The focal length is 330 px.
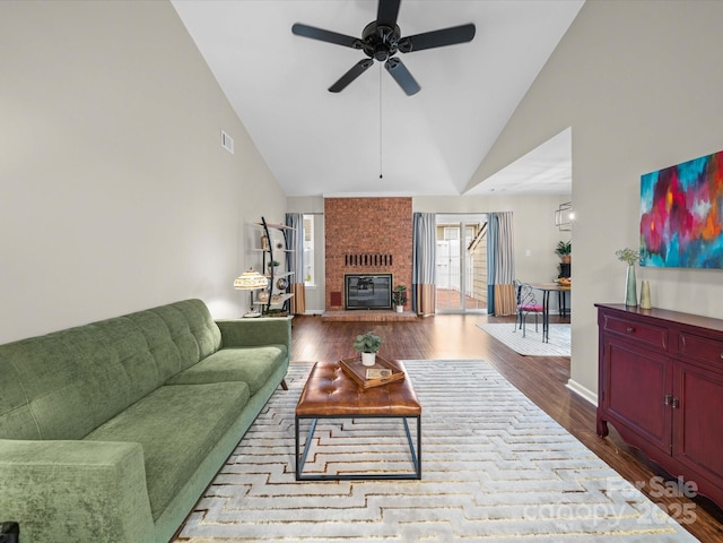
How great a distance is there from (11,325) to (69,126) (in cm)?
115

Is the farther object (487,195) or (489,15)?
(487,195)

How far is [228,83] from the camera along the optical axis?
13.0ft

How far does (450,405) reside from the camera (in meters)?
2.79

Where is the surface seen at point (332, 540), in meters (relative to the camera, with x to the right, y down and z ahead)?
(-0.13, 1.22, 1.49)

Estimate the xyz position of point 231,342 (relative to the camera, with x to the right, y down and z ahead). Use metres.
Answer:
(-1.23, 0.67, 3.10)

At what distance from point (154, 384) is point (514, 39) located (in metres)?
4.43

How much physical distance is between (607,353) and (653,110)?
5.64 ft

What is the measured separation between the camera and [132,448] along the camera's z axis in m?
1.09

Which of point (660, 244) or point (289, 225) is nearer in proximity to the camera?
point (660, 244)

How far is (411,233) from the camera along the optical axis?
22.9ft

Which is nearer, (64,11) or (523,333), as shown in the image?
(64,11)

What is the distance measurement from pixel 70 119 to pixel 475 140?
4.80 m

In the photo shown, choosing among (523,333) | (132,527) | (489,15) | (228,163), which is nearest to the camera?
(132,527)

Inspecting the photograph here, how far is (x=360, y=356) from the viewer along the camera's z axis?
2564 mm

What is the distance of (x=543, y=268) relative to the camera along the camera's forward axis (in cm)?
707

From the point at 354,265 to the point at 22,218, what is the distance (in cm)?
558

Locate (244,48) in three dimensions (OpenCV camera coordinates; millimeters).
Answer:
(-1253, -2391, 3508)

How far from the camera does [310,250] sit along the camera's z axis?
284 inches

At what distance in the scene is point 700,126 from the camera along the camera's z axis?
77.7 inches

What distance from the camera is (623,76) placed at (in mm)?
2512

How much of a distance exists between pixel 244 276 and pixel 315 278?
134 inches

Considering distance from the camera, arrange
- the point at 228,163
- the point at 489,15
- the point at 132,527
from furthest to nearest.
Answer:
1. the point at 228,163
2. the point at 489,15
3. the point at 132,527
